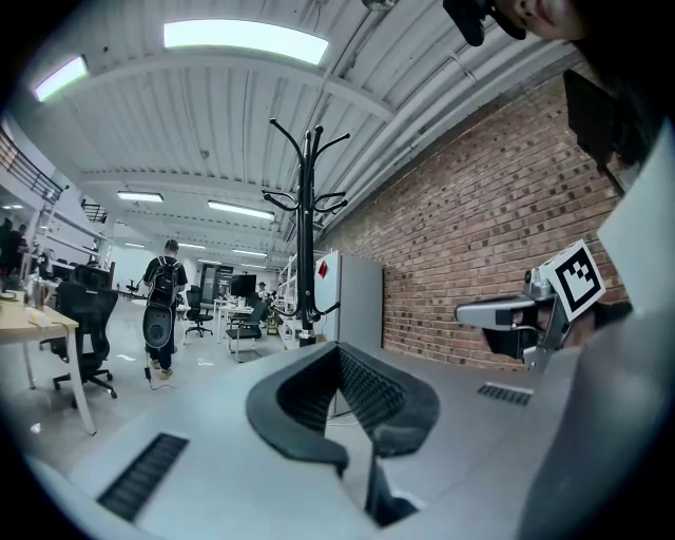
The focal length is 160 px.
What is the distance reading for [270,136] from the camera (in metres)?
1.530

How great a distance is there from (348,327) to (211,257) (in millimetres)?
5047

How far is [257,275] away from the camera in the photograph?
4.855m

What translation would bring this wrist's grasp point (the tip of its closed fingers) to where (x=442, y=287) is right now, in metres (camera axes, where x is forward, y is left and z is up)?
(0.960, -0.784, -0.095)

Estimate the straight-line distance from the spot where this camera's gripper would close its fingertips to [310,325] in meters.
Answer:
0.365

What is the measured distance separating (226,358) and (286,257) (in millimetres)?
3198

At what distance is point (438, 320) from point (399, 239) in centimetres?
85.3

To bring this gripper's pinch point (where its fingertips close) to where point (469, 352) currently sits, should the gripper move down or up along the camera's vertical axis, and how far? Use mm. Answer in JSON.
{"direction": "down", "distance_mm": 506}

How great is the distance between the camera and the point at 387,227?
1.732 m

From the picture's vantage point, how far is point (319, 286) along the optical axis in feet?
5.381

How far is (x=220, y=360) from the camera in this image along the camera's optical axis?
1971 millimetres

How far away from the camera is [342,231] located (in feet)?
9.238

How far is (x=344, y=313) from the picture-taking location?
1327mm

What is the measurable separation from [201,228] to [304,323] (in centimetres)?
478.0

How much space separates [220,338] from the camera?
3034mm

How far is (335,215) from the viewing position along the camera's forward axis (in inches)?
106.84

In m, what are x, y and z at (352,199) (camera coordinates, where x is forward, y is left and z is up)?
(2.229, -0.224, 1.003)

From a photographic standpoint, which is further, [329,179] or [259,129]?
[329,179]

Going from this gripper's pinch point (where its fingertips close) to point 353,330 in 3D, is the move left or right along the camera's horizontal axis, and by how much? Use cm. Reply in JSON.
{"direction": "right", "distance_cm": 13.6}

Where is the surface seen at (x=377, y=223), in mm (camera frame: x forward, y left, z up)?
(1926, -496, 564)

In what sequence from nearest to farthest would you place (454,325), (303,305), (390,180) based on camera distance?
(303,305)
(454,325)
(390,180)

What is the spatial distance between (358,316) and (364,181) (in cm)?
159.9

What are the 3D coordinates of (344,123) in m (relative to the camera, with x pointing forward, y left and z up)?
(1.415, -0.076, 1.609)

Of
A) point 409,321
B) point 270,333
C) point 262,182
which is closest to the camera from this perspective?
point 409,321

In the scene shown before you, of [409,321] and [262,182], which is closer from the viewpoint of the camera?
[409,321]

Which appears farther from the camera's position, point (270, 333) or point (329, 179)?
point (270, 333)

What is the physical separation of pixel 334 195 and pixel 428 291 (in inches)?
41.45
